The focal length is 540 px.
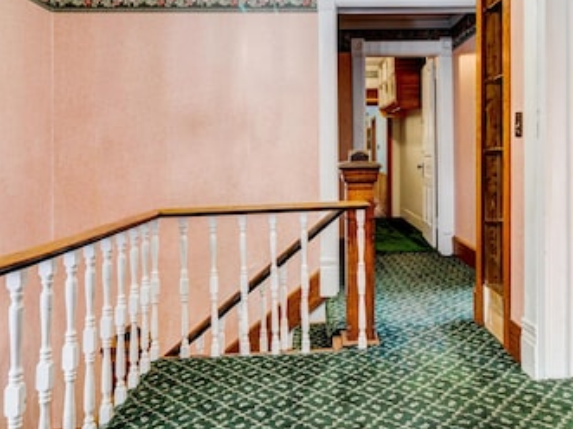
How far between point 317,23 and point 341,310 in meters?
2.37

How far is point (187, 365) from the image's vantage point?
282 cm

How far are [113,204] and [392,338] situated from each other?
256 centimetres

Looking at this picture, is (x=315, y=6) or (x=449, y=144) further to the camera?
(x=449, y=144)

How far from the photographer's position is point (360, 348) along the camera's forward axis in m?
2.93

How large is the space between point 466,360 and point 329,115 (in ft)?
7.54

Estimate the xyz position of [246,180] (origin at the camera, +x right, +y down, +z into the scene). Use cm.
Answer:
(-31, -29, 444)

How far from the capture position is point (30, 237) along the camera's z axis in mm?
4100

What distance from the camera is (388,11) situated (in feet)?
14.5

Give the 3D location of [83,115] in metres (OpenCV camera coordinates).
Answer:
(-1.61, -0.81, 4.42)

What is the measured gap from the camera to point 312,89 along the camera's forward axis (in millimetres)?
4348

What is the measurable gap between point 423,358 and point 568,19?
5.91 feet

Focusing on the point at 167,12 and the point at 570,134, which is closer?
the point at 570,134

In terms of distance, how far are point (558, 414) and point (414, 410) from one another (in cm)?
58

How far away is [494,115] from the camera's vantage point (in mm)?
3059

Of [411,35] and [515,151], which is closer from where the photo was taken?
[515,151]

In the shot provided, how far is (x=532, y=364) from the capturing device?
2499mm

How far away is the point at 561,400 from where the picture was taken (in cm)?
226

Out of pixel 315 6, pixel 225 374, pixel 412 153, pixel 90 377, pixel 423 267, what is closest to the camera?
pixel 90 377

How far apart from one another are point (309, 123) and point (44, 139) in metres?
2.07

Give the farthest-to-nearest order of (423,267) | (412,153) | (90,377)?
1. (412,153)
2. (423,267)
3. (90,377)

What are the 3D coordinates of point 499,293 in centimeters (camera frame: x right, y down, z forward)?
(123, 45, 303)

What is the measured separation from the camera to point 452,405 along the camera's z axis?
2270mm
